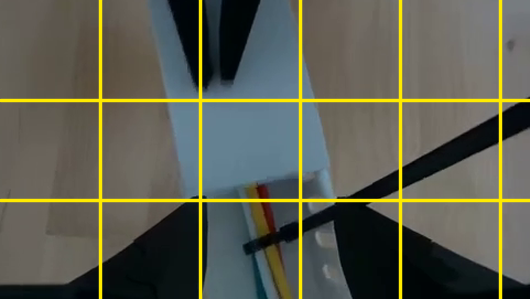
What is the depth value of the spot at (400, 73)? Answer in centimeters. 19.0 cm
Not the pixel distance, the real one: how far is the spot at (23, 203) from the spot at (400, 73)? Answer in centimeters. 19.0 cm
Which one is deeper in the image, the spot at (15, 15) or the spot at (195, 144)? The spot at (15, 15)
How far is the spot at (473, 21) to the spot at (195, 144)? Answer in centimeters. 17.4 cm
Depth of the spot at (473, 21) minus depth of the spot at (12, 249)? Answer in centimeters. 6.0 cm
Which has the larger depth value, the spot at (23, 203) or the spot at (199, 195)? The spot at (23, 203)
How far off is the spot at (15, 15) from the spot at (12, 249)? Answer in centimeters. 10.9 cm
